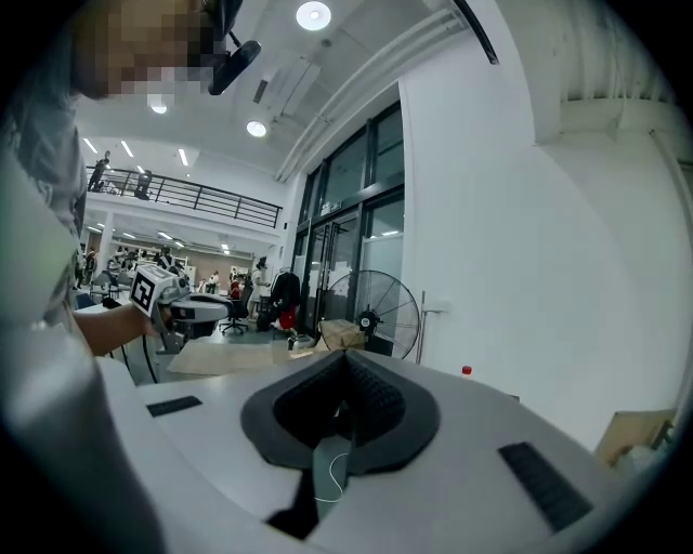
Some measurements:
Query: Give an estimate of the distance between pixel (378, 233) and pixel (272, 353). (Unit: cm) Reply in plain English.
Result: Measured point to point, pixel (378, 233) and pixel (272, 353) are 256 cm apart.
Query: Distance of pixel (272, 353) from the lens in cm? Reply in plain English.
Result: Pixel (272, 353) lies at roughly 244 cm from the camera.
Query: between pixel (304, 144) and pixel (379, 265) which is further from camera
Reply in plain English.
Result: Between pixel (304, 144) and pixel (379, 265), the more distant from the lens is pixel (304, 144).
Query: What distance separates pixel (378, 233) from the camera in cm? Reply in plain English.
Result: Along the camera's viewing axis, pixel (378, 233) is 219 cm out.
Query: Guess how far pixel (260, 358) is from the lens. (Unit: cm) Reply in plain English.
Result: Looking through the camera, pixel (260, 358) is about 219 cm away.
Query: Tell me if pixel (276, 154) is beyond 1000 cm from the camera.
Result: nope
